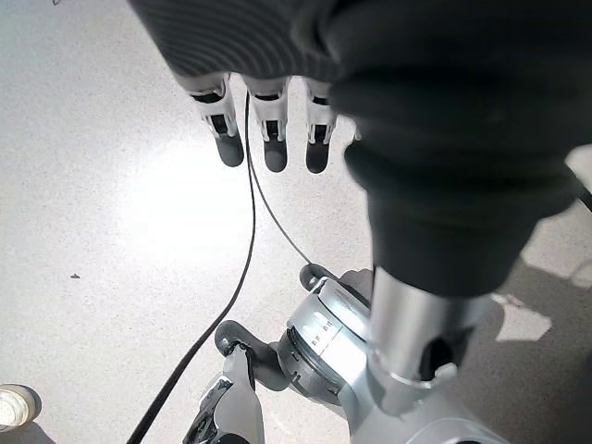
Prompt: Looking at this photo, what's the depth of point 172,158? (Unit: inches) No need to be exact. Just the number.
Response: 23

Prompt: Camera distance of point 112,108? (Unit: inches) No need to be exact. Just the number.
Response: 23

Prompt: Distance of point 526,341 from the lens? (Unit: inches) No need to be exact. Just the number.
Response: 26

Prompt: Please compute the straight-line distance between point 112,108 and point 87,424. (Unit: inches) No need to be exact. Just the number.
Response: 27

